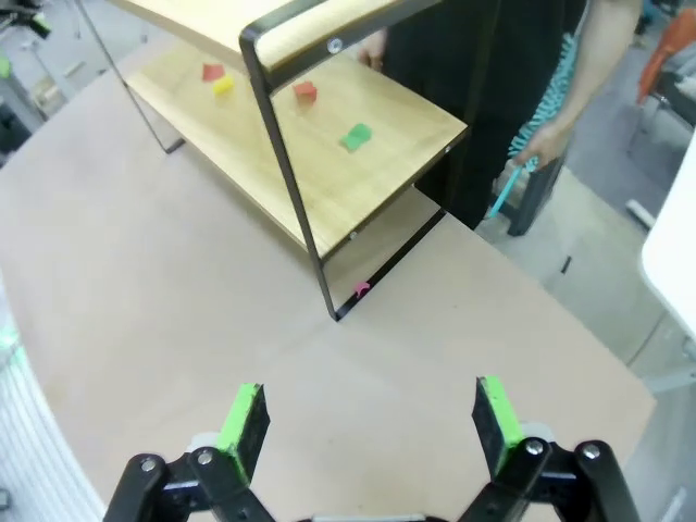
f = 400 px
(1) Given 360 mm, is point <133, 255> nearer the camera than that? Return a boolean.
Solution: False
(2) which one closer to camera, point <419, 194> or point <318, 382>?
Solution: Point <318, 382>
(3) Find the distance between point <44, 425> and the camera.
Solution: 600 mm
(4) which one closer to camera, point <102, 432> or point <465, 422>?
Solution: Point <465, 422>
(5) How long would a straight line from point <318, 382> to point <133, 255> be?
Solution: 346 mm
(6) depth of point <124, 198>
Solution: 603 mm
